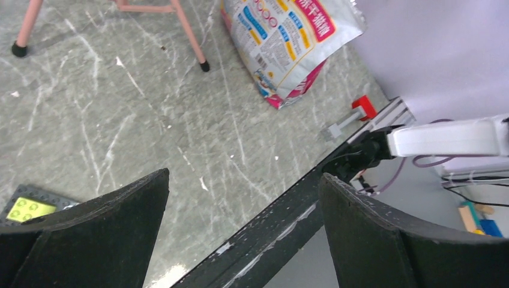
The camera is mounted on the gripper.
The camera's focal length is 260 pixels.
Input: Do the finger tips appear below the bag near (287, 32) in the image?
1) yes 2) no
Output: 1
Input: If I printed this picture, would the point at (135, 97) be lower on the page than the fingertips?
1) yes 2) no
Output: 2
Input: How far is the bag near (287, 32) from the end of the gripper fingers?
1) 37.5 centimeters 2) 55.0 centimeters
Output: 1
